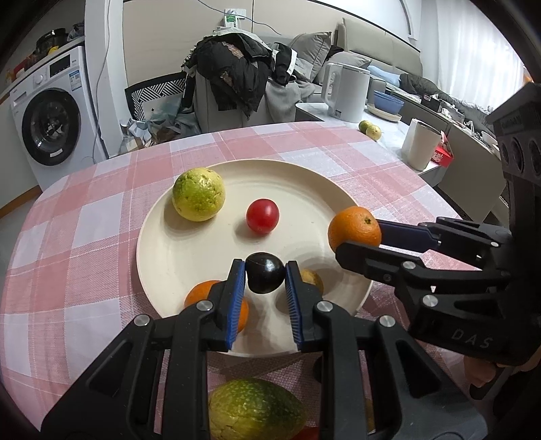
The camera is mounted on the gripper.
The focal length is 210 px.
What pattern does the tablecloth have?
The tablecloth has a pink and white checked pattern.

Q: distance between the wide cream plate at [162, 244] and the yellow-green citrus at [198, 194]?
5.6cm

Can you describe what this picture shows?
A black gripper holds a small dark round item above a pale plate of colorful round produce on a checked tablecloth, with a washing machine and a cluttered room behind.

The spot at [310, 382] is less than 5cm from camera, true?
no

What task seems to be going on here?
A gripper seems to be picking up or placing a small dark round item over a plate of fruit.

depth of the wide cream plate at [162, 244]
16.7cm

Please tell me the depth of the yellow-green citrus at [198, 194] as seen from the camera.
16.4cm

